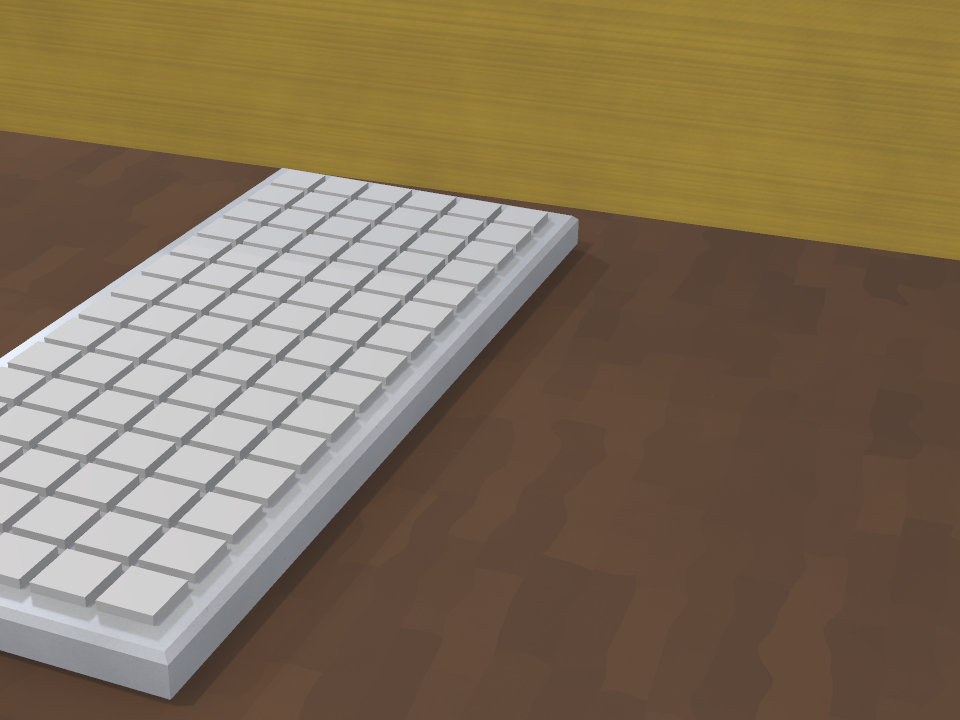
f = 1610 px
Q: How distant is the keyboard @ [235, 408] from the spot at [517, 301]?
A: Approximately 134 millimeters.
Q: depth from camera for the spot at [384, 199]
A: Approximately 625 millimeters.
Q: Is the keyboard @ [235, 408] more than 700 millimeters from where the picture was taken?
A: Nope.
